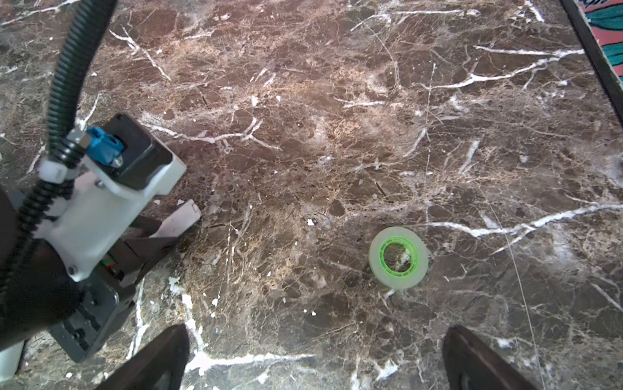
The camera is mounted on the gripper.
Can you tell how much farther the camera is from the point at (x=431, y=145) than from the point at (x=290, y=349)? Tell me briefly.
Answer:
It's 4.8 cm farther away.
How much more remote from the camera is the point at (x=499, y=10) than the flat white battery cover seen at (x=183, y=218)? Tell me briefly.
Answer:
5.9 cm.
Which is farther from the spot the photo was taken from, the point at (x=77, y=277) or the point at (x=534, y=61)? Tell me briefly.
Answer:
The point at (x=534, y=61).
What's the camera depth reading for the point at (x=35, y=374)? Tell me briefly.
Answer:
Roughly 24.5 cm.
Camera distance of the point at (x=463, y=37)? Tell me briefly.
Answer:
Estimated at 31.7 cm.
